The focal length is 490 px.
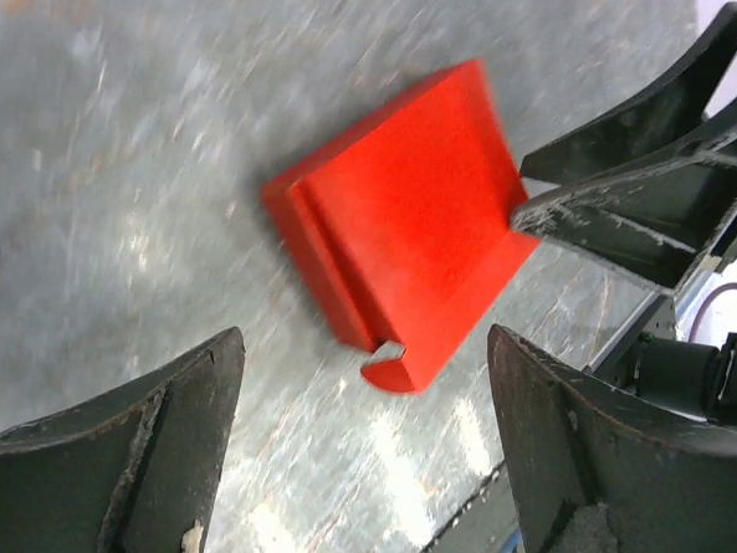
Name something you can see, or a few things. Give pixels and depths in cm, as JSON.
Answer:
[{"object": "box", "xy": [399, 239], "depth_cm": 20.0}]

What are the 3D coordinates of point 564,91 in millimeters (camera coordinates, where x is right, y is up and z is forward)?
(140, 132, 346)

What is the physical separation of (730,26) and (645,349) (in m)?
0.288

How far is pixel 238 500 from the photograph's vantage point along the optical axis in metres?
0.198

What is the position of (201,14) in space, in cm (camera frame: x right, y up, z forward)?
(-6.0, 9.4, 17.4)

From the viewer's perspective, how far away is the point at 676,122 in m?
0.246

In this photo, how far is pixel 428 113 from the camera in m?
0.211

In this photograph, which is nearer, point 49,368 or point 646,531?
point 646,531

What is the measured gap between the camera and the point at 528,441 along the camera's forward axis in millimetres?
110

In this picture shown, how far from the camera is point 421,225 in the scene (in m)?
0.207

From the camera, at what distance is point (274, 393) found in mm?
206

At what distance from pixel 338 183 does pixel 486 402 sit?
0.192 metres

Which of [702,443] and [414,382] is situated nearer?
[702,443]

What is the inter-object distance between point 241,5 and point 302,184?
2.93 inches

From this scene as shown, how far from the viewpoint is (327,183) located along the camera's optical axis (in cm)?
17.8

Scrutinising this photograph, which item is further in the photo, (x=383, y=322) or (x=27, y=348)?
(x=383, y=322)

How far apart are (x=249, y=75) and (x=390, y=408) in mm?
170

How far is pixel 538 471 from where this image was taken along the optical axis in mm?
104
